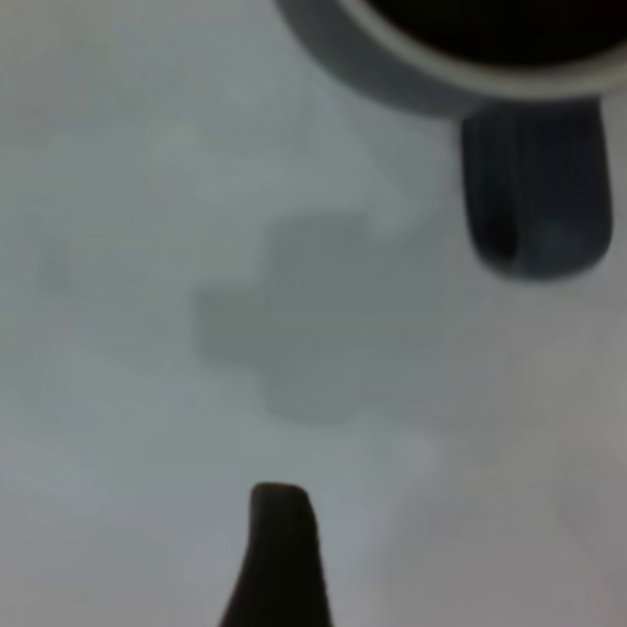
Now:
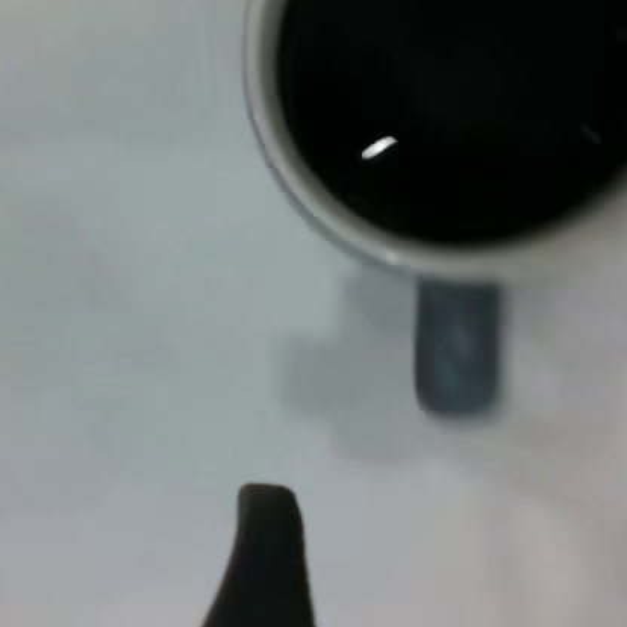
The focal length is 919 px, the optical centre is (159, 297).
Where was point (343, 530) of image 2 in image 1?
out of view
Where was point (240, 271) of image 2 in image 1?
out of view
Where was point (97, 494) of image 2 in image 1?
out of view
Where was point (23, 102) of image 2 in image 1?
out of view
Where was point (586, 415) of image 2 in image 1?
out of view
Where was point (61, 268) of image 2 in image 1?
out of view
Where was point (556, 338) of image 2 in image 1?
out of view
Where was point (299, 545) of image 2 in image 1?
on the gripper
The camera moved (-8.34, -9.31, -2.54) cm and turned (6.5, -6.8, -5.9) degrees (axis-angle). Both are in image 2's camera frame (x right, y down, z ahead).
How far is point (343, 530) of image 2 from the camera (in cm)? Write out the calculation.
In image 1: out of view, so can't triangulate
Depth by eye ≈ 29.5 cm
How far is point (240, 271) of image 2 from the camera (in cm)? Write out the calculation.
In image 1: out of view, so can't triangulate
Depth by eye ≈ 28.8 cm
